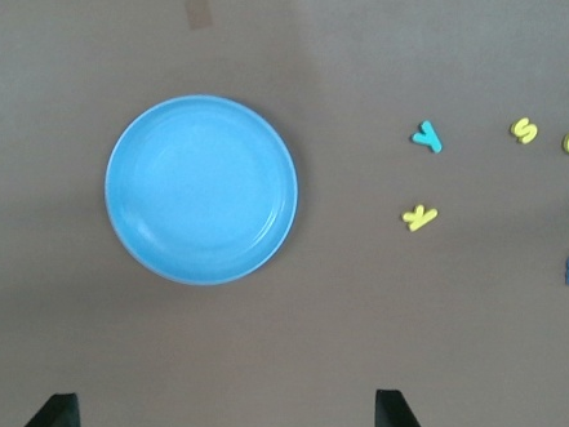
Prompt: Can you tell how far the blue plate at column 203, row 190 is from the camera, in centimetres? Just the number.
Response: 53.2

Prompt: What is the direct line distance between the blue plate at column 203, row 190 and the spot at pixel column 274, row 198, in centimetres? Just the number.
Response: 7.6

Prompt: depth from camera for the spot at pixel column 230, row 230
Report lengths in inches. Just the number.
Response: 21.4

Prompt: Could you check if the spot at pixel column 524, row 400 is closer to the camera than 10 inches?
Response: No

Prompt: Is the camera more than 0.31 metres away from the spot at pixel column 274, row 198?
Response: Yes

